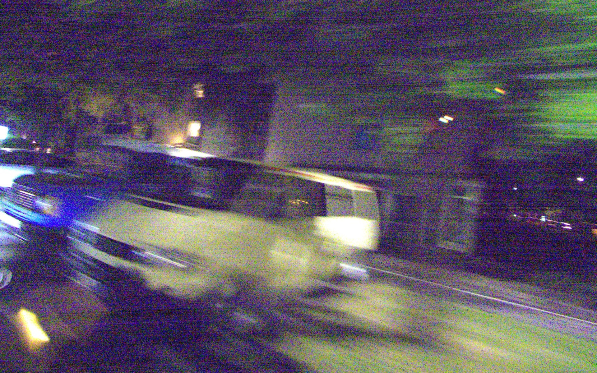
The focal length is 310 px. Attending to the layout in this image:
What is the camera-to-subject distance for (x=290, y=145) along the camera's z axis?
17.2 meters

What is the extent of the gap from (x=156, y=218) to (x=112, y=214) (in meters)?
0.58

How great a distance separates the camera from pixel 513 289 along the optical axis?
7445 mm

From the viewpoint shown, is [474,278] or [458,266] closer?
[474,278]

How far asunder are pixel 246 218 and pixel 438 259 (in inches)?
75.8

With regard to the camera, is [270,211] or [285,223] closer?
[270,211]

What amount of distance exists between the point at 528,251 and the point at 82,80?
21.0 meters

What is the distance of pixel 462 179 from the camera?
12.1 metres

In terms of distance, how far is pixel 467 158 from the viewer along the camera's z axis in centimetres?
1257

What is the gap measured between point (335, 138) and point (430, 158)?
1292 cm

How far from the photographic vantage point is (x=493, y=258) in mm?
14295

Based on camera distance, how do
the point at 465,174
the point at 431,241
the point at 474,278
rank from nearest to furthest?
the point at 431,241
the point at 474,278
the point at 465,174

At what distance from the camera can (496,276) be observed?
934cm

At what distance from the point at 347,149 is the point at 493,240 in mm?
10999

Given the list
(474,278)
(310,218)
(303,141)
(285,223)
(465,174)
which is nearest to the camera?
(285,223)

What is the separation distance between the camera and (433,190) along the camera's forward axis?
10.1 ft

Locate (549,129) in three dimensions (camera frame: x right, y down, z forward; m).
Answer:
(2.34, -0.59, 2.88)

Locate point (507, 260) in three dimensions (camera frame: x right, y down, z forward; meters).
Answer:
(9.51, 2.92, 14.08)

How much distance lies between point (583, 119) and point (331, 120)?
9.11ft

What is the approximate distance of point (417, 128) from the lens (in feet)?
10.6

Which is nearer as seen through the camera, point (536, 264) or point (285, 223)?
point (285, 223)

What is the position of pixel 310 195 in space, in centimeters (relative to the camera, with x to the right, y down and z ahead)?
(14, 1, 417)

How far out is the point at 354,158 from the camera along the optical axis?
15.2 metres
